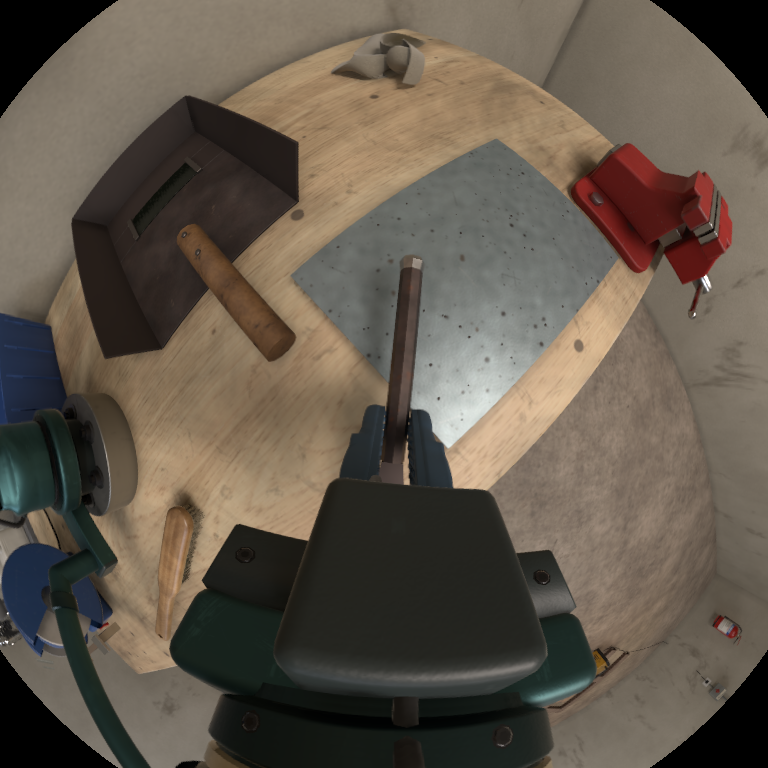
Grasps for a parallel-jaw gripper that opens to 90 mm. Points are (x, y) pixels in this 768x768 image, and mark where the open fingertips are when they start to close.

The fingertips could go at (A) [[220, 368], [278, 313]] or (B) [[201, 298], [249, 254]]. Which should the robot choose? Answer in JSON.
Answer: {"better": "B", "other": "off_balance"}

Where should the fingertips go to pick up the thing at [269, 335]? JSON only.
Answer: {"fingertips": [[214, 305], [251, 265]]}

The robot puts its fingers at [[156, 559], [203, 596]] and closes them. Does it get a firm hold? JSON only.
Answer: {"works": true}

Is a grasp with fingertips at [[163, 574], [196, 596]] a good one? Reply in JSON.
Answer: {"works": true}

